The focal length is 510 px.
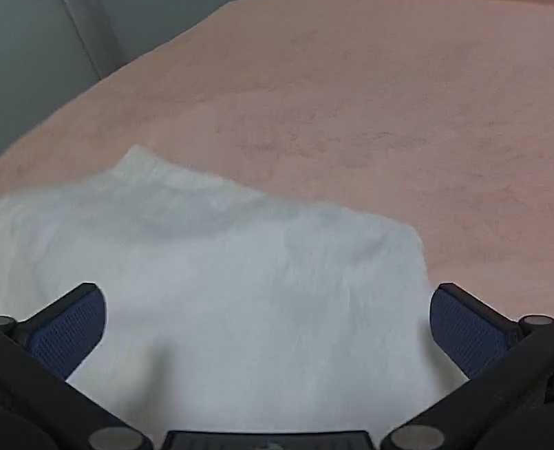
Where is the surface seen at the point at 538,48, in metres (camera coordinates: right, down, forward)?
(0.213, -0.138, 0.360)

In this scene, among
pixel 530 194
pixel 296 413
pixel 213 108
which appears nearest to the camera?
pixel 296 413

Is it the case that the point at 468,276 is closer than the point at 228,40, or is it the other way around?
the point at 468,276

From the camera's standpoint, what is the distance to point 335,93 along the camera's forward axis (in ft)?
1.291

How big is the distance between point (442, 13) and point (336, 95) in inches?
6.46

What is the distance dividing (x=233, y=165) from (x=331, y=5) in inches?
11.46

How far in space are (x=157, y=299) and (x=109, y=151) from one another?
236 millimetres

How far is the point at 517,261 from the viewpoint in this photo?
0.230 meters

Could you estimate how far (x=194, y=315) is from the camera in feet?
0.705

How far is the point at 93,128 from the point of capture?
0.467 meters

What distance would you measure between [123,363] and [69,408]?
5.80 inches

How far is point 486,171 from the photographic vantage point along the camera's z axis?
0.281 m

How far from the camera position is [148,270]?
243mm

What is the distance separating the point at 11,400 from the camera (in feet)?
0.229

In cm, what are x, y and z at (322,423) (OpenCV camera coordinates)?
(1.5, 6.8, 16.7)

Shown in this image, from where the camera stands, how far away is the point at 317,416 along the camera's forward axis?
169 millimetres

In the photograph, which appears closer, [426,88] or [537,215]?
[537,215]

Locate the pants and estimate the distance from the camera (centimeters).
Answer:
[219,272], 23.5 centimeters
